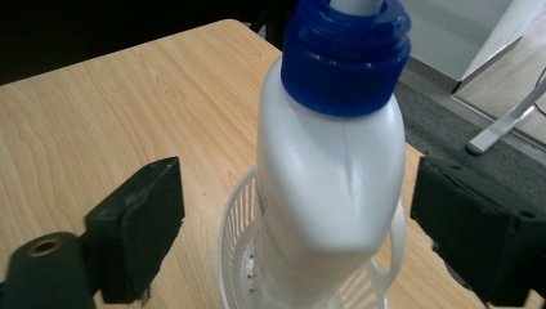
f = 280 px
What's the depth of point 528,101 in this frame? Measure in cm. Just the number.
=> 116.3
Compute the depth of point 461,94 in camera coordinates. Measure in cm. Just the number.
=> 137.7
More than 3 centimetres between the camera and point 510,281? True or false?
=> true
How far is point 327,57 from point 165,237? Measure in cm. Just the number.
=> 6.8
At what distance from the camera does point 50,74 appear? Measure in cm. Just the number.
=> 42.4
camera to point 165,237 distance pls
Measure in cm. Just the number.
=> 8.1
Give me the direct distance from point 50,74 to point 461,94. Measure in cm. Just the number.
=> 160.1
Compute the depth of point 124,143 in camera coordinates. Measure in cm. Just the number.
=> 34.3
